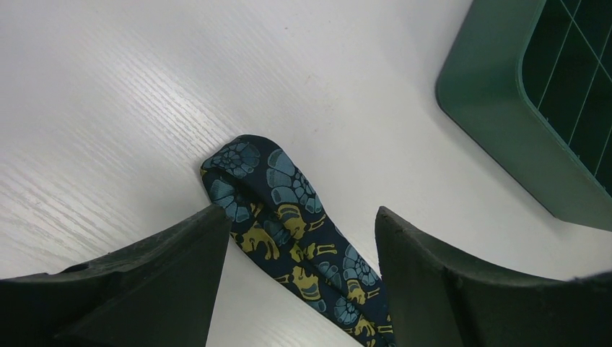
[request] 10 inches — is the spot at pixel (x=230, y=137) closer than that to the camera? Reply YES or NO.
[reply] YES
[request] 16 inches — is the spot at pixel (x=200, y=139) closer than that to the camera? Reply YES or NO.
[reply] YES
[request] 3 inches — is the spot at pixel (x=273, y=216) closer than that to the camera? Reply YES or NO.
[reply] NO
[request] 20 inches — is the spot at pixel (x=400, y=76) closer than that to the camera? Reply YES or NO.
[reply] YES
